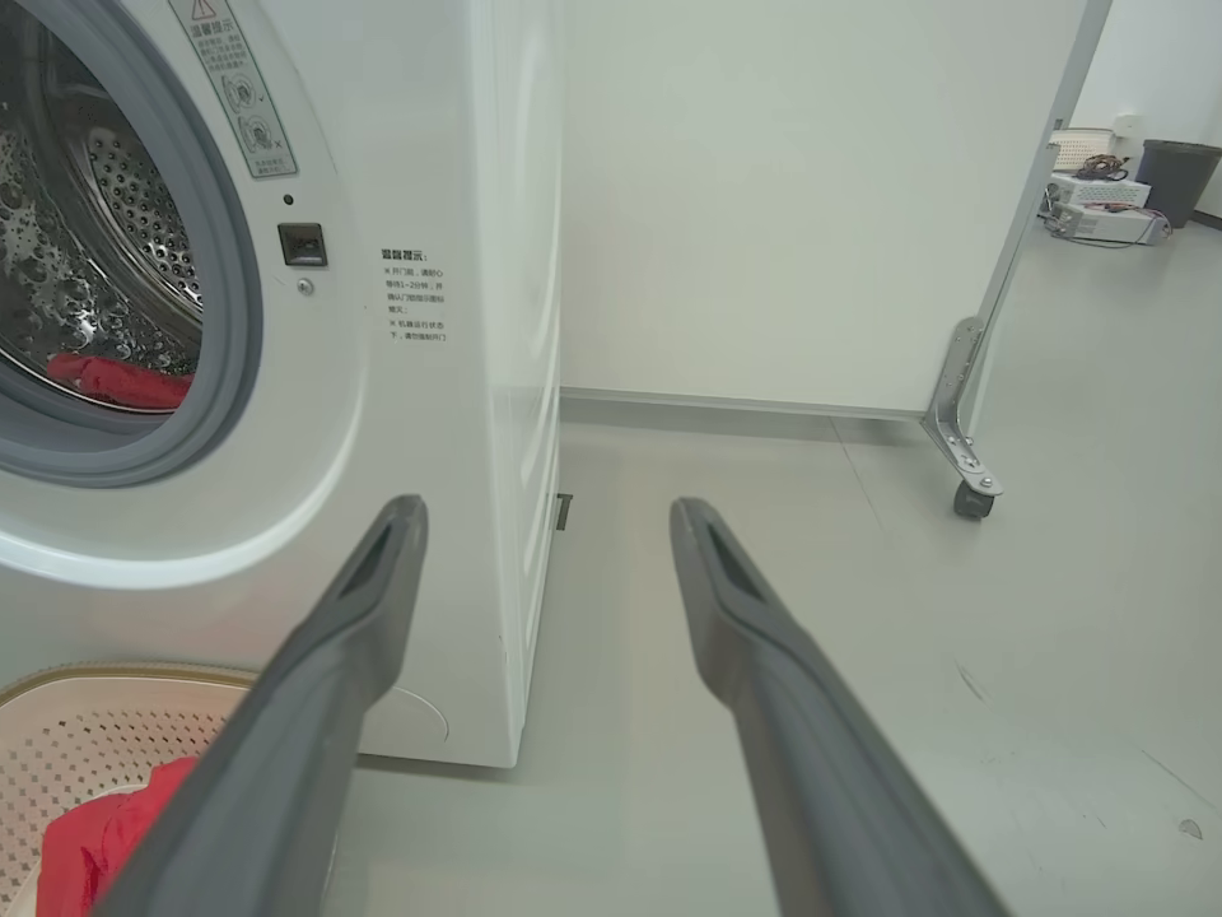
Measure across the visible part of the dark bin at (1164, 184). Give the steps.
True span ≈ 25.4 cm
Opposite edges: (1151, 207), (1189, 142)
Span in the image = √((1189 − 1151)² + (207 − 142)²) = 75 px
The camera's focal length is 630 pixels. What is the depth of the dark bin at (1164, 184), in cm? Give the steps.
Distance = focal length × true span ÷ span in the image = 630 × 25.4 ÷ 75 = 213.4 cm
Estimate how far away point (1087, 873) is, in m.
0.475
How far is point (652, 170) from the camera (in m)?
0.825
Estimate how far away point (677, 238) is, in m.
0.872
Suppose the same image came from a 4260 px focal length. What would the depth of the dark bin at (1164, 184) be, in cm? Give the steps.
Distance = focal length × true span ÷ span in the image = 4260 × 25.4 ÷ 75 = 1442.7 cm
